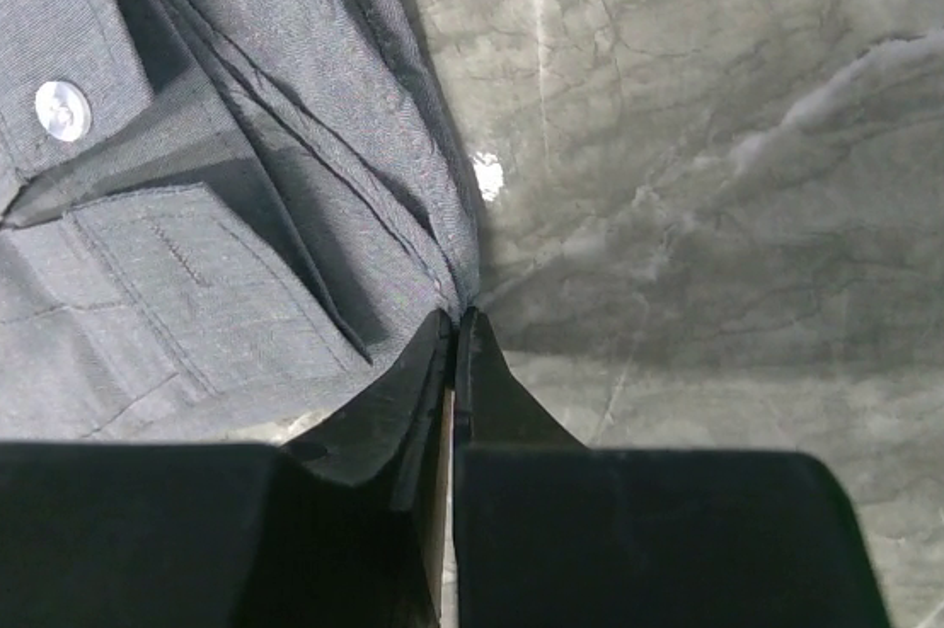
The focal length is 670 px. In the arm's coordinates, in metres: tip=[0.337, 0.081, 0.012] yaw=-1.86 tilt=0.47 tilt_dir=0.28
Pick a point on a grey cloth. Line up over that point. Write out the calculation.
Grey cloth: pixel (198, 269)
Spot straight below the gripper: (458, 327)
Gap right in the image ~ -0.059 m
Gap up in the image ~ 0.010 m
Image right, in the arm's axes = (cos(yaw), sin(yaw)) = (cos(-1.86), sin(-1.86)) = (-0.285, -0.958)
Image up, in the arm's axes = (-sin(yaw), cos(yaw)) = (0.958, -0.285)
Move = gap right * image right + gap up * image up = -0.059 * (-0.285, -0.958) + 0.010 * (0.958, -0.285) = (0.026, 0.054) m
New position = tip + move = (0.337, 0.081) + (0.026, 0.054) = (0.363, 0.135) m
Distance to move = sqrt(0.026**2 + 0.054**2) = 0.060 m
Lined up already (within 0.02 m)? 0.060 >= 0.02, so no
